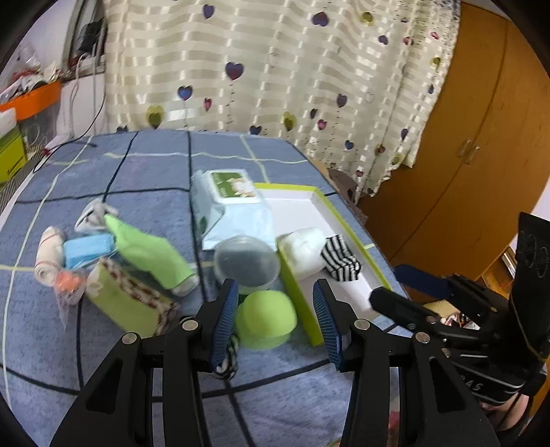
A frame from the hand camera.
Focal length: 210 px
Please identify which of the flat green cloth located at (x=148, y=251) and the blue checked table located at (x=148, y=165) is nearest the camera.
The flat green cloth
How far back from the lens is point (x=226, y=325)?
Approx. 9.0 centimetres
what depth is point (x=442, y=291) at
Approx. 13.4 centimetres
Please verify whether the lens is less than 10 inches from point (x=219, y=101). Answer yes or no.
No
